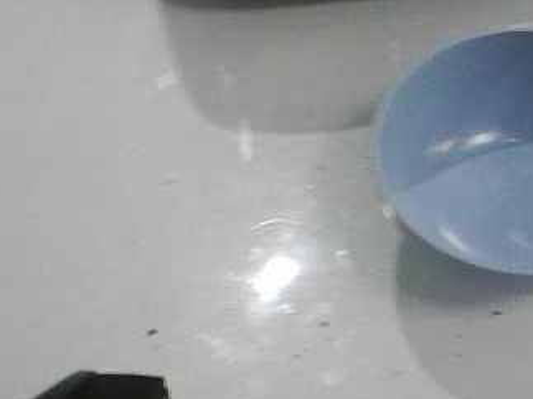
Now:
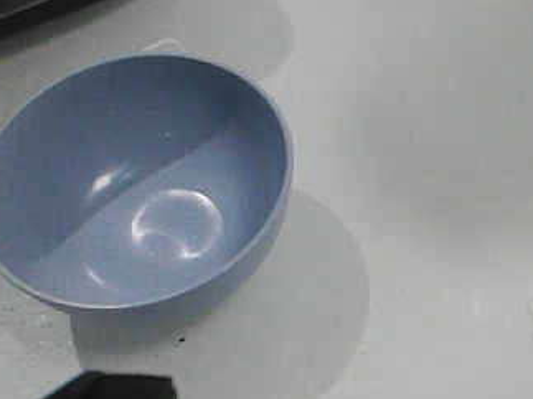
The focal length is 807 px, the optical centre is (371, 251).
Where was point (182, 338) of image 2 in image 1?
[497, 312]
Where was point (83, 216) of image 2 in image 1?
[444, 166]
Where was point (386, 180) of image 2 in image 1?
out of view
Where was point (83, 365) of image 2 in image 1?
[405, 301]
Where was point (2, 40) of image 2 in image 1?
out of view
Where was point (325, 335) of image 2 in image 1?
out of view
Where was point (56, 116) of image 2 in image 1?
[462, 67]
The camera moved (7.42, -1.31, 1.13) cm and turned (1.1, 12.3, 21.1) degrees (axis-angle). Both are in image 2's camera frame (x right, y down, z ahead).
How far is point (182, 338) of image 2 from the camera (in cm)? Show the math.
In image 1: (497, 312)
Lens distortion: small
With the camera's turn undone = (497, 312) rotated by (-1.1, -12.3, -21.1) degrees = (343, 309)
Parallax in x = 343 − 182 = 161 px
Pixels from centre = 343 − 371 = -28 px
Depth = (focal length × move right − pixels from centre × move ahead) / parallax = (807 × 7.42 − (-28) × 1.13) / 161 = (5987.94 − (-31.64)) / 161 = 6019.58 / 161 = 37.4 cm
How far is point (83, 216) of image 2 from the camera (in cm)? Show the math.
In image 1: (444, 166)
Lens distortion: small
With the camera's turn undone = (444, 166) rotated by (-1.1, -12.3, -21.1) degrees = (241, 192)
Parallax in x = 241 − 83 = 158 px
Pixels from centre = 241 − 371 = -130 px
Depth = (focal length × move right − pixels from centre × move ahead) / parallax = (807 × 7.42 − (-130) × 1.13) / 158 = (5987.94 − (-146.9)) / 158 = 6134.84 / 158 = 38.8 cm
